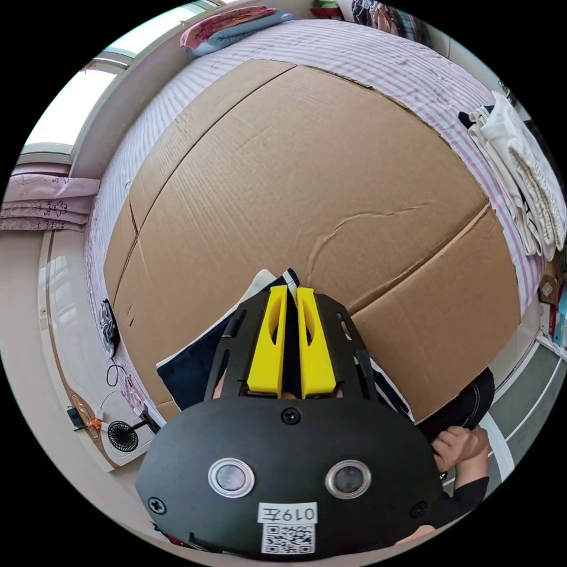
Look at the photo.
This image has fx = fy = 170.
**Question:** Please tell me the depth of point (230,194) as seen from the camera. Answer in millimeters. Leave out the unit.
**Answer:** 349

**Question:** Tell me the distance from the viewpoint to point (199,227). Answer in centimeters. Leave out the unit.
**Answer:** 39.0

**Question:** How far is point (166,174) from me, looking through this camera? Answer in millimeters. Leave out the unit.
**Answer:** 436

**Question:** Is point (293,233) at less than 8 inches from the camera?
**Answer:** No

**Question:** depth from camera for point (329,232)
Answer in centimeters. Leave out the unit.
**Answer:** 28.4

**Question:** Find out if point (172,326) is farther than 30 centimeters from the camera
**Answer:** Yes

